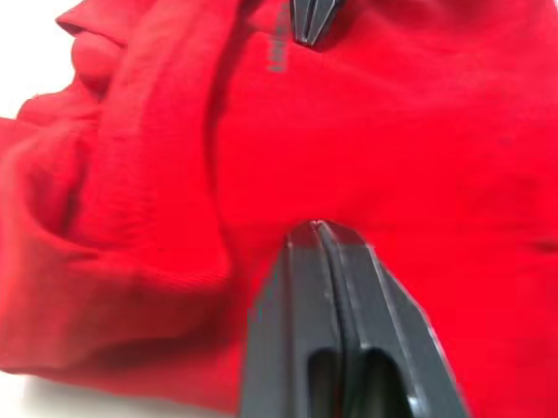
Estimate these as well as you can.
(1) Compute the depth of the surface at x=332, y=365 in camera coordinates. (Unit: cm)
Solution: 5.7 centimeters
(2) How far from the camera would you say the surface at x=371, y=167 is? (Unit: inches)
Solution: 4.1 inches
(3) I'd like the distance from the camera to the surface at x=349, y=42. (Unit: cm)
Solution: 13.0 centimeters
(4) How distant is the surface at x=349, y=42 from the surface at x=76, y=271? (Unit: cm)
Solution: 11.2 centimeters
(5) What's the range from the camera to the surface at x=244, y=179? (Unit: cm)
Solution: 10.1 centimeters
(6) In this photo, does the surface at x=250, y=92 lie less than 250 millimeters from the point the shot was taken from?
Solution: yes
